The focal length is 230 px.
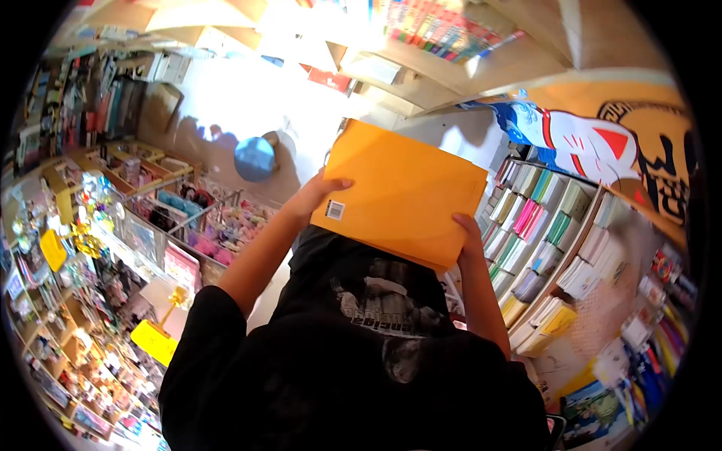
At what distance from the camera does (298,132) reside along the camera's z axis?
4.325 ft

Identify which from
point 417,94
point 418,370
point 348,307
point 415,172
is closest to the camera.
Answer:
point 418,370

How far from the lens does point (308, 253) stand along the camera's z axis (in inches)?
21.39

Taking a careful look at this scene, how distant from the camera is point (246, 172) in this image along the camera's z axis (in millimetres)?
1289

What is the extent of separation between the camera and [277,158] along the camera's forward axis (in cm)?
142.0

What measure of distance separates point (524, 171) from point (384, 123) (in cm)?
92.8

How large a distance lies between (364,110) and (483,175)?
3.463 ft

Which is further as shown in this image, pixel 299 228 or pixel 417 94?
pixel 417 94

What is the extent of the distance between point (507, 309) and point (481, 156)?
97.2 centimetres

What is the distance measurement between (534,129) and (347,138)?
2.554 feet

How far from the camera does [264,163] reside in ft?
4.034

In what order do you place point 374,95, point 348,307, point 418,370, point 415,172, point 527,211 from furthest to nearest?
point 374,95 > point 527,211 > point 415,172 > point 348,307 > point 418,370

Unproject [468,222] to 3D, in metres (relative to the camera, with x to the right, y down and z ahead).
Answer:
(0.221, -0.010, 0.398)

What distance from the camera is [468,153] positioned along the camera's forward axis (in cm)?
130.2

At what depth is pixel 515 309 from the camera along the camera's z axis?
857 millimetres

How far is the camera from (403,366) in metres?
0.206

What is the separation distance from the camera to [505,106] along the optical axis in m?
0.697

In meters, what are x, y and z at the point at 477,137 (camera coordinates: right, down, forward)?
(0.807, -0.586, 1.246)

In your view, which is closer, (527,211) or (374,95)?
(527,211)

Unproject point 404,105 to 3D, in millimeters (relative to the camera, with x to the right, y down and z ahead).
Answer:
(299, -689, 1147)

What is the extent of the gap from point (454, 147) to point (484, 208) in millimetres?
525

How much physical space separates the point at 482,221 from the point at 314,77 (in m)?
1.479

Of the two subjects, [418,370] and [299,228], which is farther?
[299,228]
